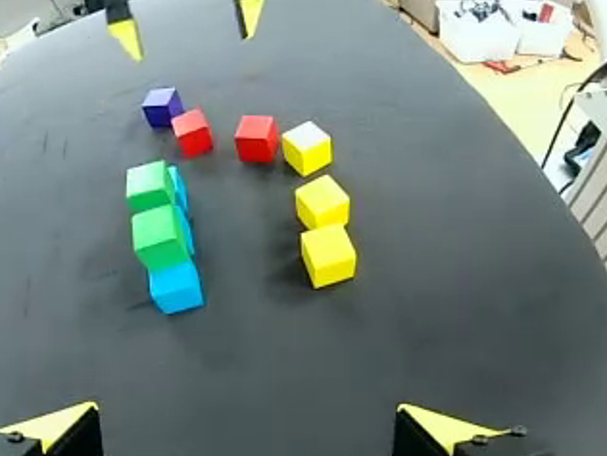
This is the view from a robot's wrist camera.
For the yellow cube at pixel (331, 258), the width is 34 mm.
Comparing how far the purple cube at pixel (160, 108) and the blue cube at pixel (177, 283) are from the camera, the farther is the purple cube.
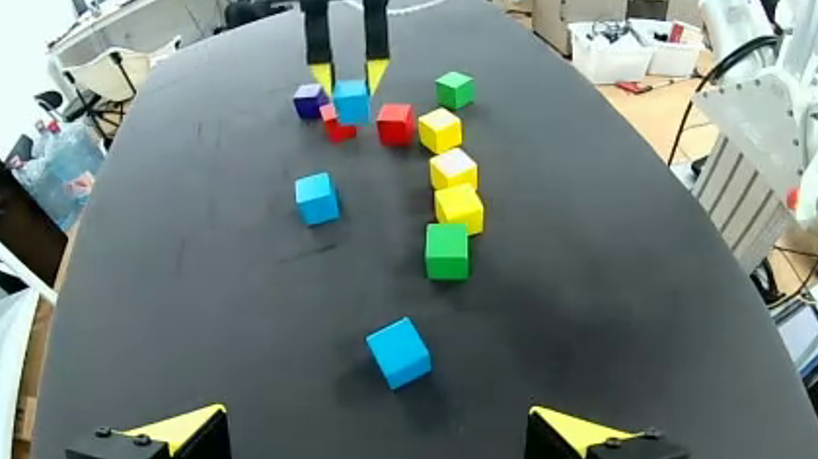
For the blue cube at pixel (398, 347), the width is 31 mm.
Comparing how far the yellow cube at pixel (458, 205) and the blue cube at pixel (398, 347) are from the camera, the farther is the yellow cube.
